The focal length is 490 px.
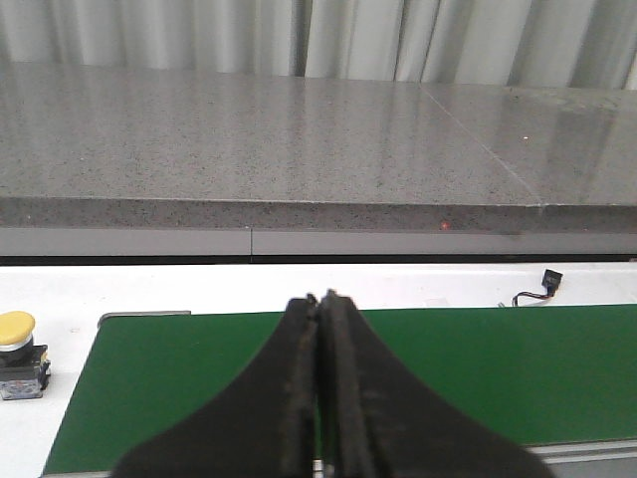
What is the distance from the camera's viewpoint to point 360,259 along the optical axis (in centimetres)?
66.1

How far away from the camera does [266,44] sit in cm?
114.2

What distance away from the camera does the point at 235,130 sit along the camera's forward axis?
0.795 metres

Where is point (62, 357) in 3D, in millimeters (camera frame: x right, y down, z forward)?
(-253, 138, 484)

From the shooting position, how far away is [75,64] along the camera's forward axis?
1.090 meters

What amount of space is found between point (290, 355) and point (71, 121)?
2.648ft

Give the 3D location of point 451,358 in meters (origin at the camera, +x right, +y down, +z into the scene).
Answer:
(0.113, 0.121, 0.421)

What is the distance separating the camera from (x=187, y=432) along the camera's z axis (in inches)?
2.49

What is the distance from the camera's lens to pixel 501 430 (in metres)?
0.362

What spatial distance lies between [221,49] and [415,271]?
744 millimetres

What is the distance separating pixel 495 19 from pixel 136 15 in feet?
2.719

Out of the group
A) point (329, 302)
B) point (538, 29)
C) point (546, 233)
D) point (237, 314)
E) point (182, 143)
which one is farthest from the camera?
point (538, 29)

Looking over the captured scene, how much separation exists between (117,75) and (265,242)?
2.083ft

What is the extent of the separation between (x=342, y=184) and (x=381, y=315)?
23.2 centimetres

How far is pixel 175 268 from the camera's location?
62.0cm

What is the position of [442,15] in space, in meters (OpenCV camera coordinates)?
(0.285, -0.465, 1.137)

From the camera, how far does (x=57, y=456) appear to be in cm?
32.1

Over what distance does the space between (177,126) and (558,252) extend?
0.609 metres

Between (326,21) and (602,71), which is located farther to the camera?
(602,71)

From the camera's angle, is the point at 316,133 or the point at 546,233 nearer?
the point at 546,233

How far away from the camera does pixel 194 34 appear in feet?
3.655

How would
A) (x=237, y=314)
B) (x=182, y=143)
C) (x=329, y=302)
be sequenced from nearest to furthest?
(x=329, y=302) < (x=237, y=314) < (x=182, y=143)

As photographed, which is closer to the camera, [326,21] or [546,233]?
[546,233]
